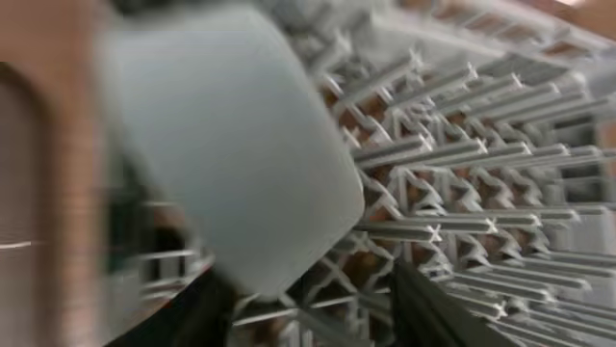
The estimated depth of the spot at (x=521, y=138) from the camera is 361 millimetres.
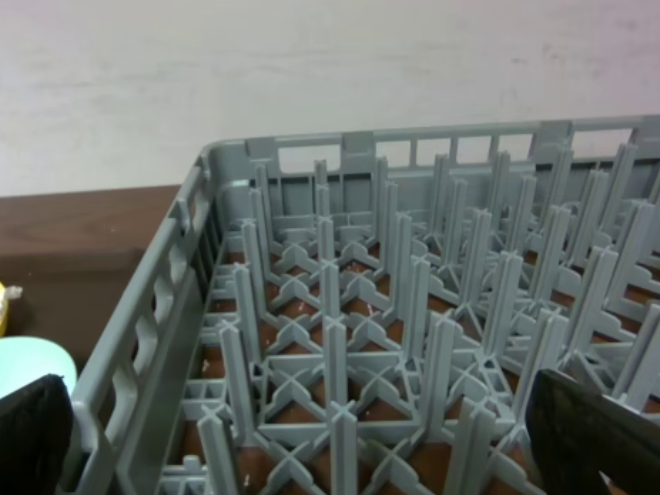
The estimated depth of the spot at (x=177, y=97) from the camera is 538 millimetres.
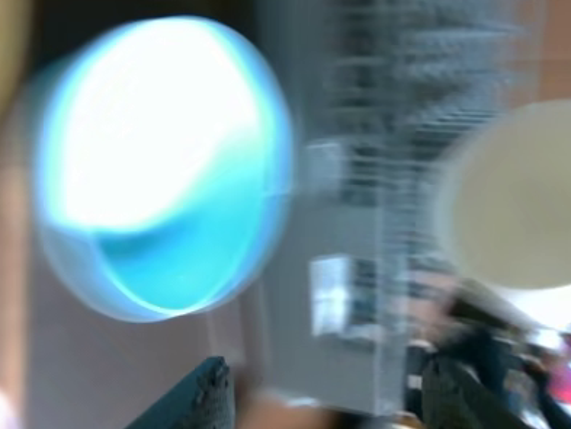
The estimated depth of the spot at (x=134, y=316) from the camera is 241 millimetres.
